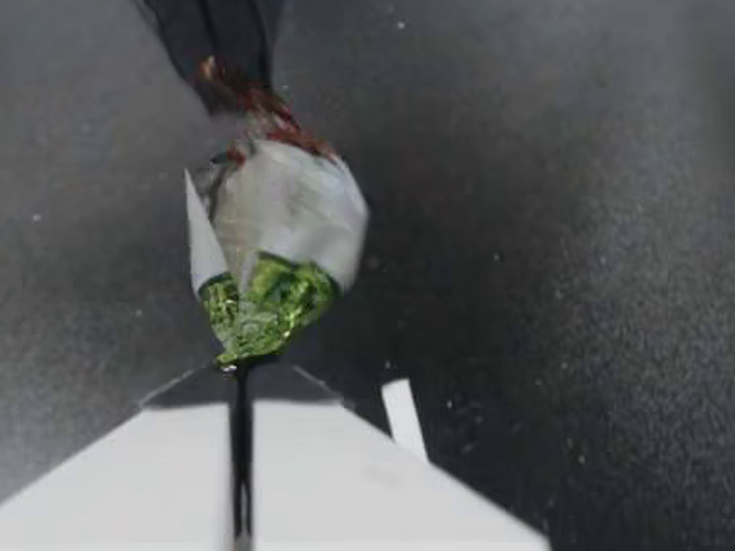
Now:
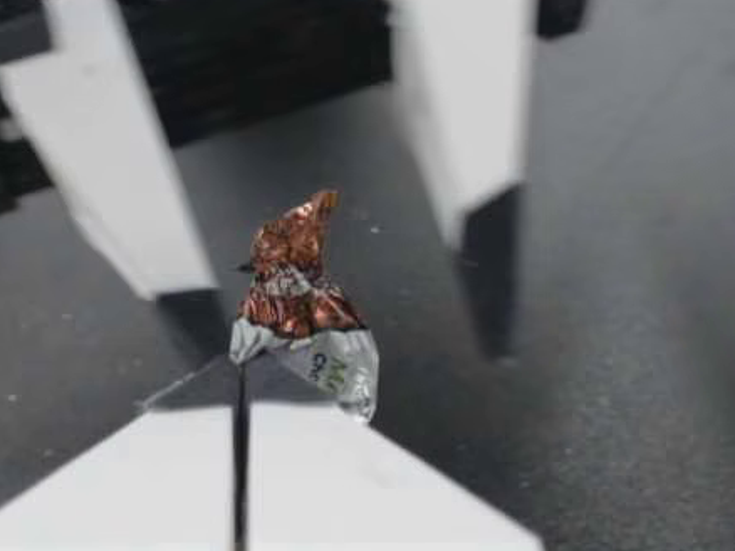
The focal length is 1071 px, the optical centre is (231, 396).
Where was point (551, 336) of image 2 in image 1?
[586, 139]
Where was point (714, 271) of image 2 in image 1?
out of view
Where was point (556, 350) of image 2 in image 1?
[591, 154]
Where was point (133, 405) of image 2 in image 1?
[161, 220]
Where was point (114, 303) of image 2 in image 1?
[134, 110]
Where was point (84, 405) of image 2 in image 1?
[112, 221]
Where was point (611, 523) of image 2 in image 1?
[643, 332]
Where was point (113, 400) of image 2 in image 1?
[140, 215]
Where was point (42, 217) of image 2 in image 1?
[51, 16]
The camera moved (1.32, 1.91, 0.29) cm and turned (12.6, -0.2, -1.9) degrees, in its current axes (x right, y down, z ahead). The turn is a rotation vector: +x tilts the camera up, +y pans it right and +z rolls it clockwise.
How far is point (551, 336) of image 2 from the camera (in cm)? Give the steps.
Match in image 1: (586, 139)
Lens distortion: small
With the camera's turn undone = (586, 139) rotated by (-12.6, 0.2, 1.9) degrees = (585, 391)
Parallax in y = 391 - 336 = 55 px
Pixels from centre = 391 - 396 = -5 px
Depth = (focal length * move down - pixels from centre * move ahead) / parallax = (1071 * 1.91 - (-5) * 0.29) / 55 = (2045.61 - (-1.45)) / 55 = 2047.06 / 55 = 37.2 cm
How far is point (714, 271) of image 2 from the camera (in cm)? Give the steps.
Match in image 1: out of view, so can't triangulate
Depth by eye: about 37.9 cm
